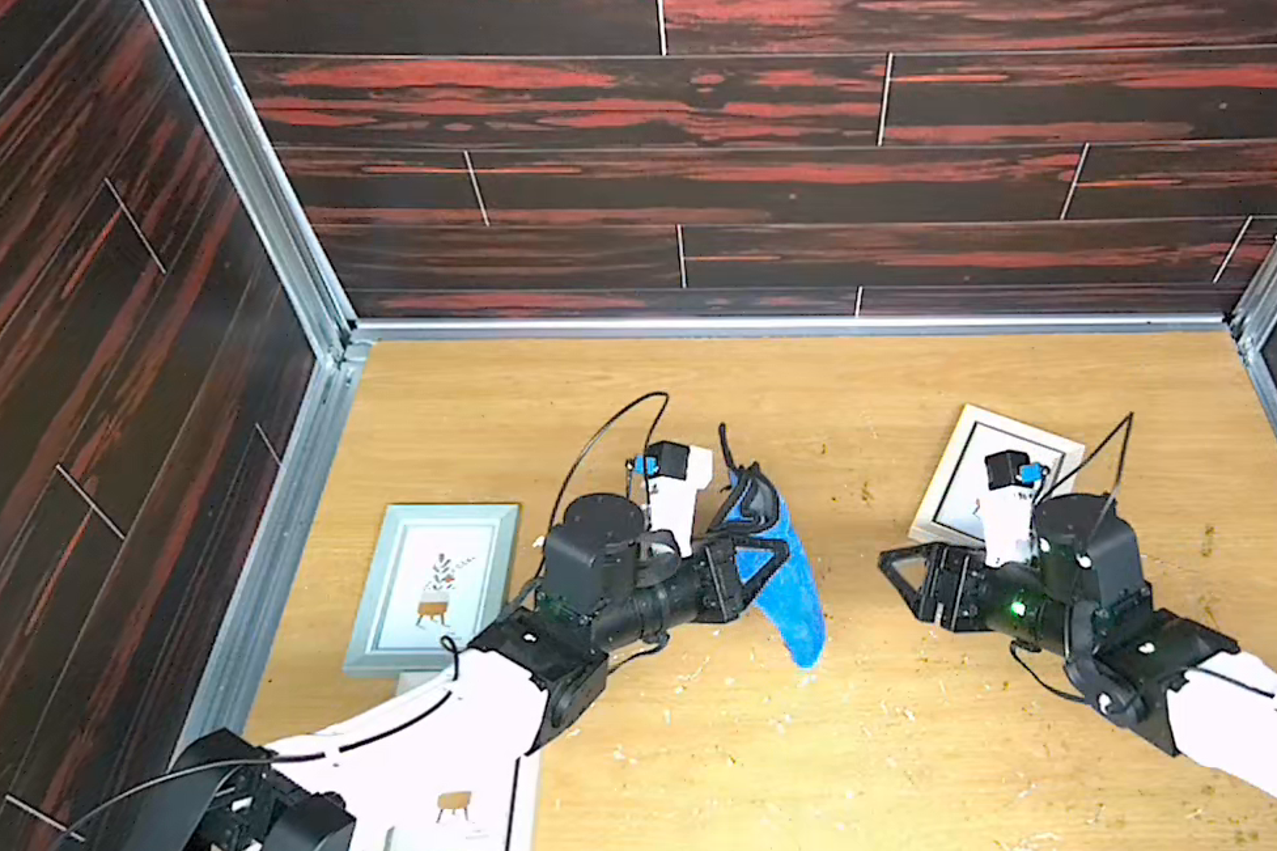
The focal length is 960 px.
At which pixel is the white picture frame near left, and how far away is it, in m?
(480, 826), 0.839 m
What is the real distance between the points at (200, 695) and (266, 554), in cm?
16.7
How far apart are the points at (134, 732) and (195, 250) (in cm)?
46.9
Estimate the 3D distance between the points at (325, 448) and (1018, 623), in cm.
82.3
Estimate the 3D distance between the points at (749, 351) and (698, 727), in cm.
48.6
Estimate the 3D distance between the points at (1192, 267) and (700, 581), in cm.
82.2
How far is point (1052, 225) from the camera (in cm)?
113.6
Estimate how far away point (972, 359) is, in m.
1.202
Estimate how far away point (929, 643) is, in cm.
96.1
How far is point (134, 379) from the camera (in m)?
0.870
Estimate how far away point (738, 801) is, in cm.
86.3
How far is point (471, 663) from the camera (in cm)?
62.4
